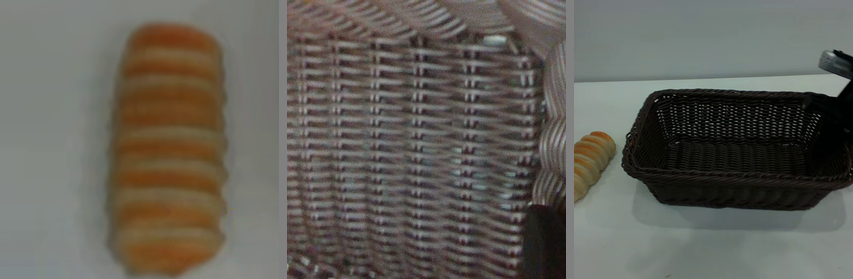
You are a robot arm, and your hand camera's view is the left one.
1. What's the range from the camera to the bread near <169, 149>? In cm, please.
44.5 centimetres.
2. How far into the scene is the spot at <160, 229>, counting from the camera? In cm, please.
43.1 centimetres.
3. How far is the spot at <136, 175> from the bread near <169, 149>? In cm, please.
2.3 centimetres.
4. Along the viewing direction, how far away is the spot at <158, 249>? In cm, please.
43.0 centimetres.
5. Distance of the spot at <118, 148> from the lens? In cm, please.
45.8 centimetres.
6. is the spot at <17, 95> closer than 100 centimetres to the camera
Yes.
